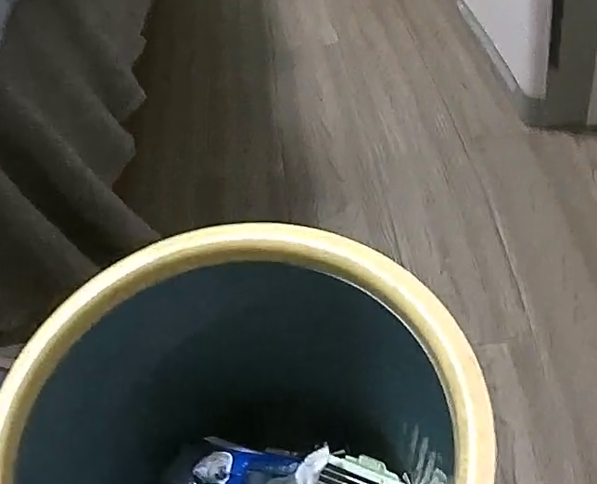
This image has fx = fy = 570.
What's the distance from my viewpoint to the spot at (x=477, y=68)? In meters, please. approximately 0.843 meters
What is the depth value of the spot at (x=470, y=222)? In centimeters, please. approximately 64.5 centimeters
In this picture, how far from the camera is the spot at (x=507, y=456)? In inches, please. approximately 18.3 inches
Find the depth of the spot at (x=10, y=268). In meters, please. approximately 0.464 meters
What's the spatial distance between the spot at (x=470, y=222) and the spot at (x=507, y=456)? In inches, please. approximately 11.0 inches
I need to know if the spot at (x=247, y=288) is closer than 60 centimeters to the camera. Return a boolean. true
